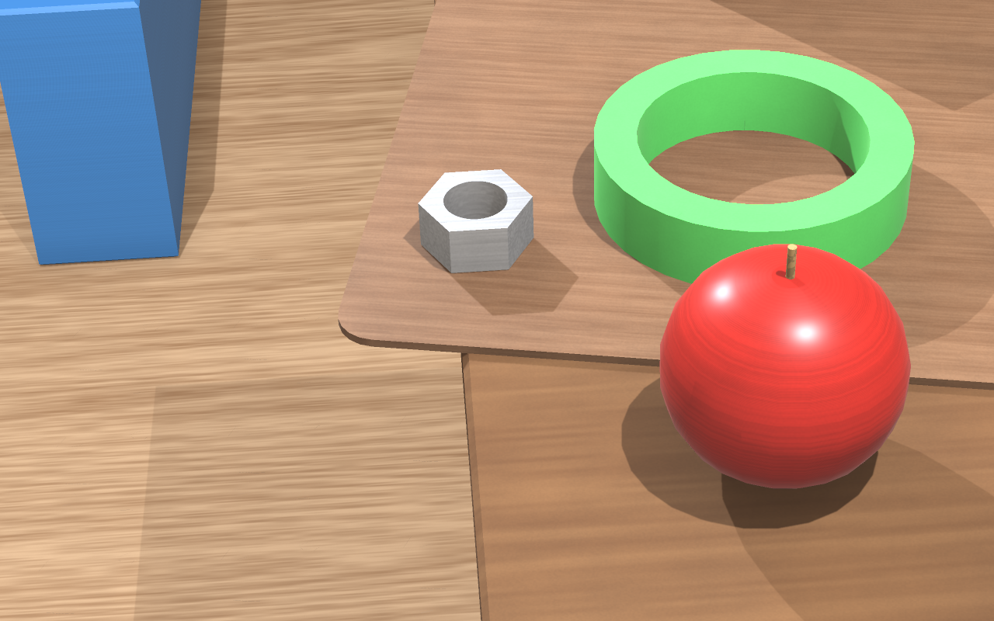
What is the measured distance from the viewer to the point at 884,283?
67.0 centimetres

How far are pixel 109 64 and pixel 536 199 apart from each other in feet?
4.19

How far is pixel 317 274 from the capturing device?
6.689 feet

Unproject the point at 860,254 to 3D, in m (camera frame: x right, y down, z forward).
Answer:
(0.115, -0.018, 0.672)

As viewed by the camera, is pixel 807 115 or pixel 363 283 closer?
pixel 363 283

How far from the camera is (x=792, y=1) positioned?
2.638ft

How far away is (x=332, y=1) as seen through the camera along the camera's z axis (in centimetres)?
242.9

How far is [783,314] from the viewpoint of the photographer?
567mm

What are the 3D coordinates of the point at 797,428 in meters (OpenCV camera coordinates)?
(0.080, 0.031, 0.566)

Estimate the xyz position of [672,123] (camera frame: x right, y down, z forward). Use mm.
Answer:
(60, -64, 726)

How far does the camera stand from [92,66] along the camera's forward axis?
192.0 centimetres

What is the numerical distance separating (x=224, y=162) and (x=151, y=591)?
0.60 meters

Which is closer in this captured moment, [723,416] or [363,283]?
[723,416]

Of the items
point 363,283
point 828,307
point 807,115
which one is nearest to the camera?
point 828,307

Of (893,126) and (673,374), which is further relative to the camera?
(893,126)

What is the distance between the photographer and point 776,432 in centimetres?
56.7

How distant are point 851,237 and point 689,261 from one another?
51 millimetres

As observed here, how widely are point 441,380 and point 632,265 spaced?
1237 mm

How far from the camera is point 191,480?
1822 mm

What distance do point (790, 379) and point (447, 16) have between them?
0.952 feet

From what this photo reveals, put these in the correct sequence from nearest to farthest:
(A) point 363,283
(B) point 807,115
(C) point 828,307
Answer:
(C) point 828,307, (A) point 363,283, (B) point 807,115

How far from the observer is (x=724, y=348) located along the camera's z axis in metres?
0.57

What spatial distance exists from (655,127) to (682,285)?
71 mm
